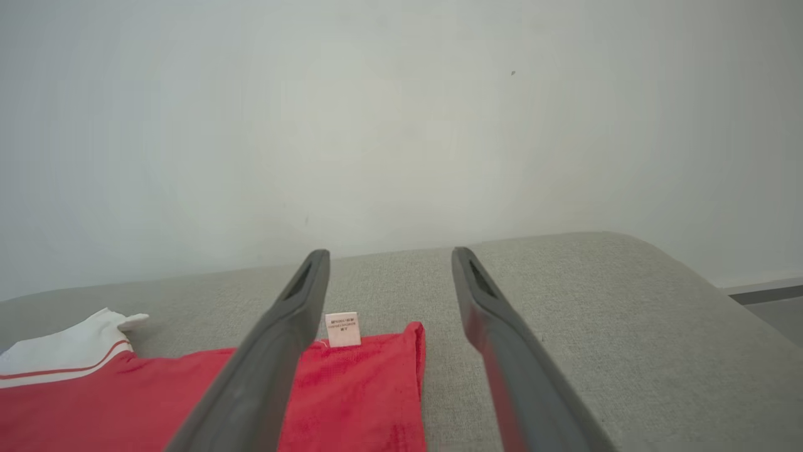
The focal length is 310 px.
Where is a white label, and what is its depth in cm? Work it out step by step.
Location: (341, 322)
Edge pixels: (327, 331), (358, 328)
Size in the image = sqrt((358 - 327)**2 + (331 - 328)**2) = 31 px
Actual size ~ 2.6 cm
Distance from the camera = focal length * actual size / size in the image = 310 * 2.6 / 31 = 26.0 cm
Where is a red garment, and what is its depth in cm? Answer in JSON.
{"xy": [118, 408], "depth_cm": 23.0}
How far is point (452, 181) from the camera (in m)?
0.545
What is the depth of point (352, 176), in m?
0.544
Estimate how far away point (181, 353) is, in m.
0.283
